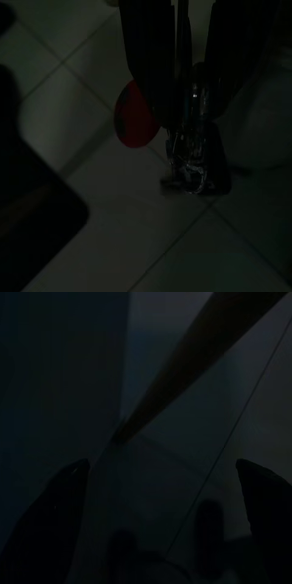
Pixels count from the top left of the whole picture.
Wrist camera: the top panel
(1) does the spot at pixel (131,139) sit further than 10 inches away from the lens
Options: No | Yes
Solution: No
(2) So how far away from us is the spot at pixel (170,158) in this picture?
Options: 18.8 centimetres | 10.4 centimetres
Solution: 10.4 centimetres
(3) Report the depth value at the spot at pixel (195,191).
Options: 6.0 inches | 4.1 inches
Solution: 4.1 inches
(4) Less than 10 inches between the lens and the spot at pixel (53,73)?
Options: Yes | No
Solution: No
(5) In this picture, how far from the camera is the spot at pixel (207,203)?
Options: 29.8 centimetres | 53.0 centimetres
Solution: 53.0 centimetres
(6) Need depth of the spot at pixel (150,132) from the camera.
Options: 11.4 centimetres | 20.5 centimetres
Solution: 11.4 centimetres
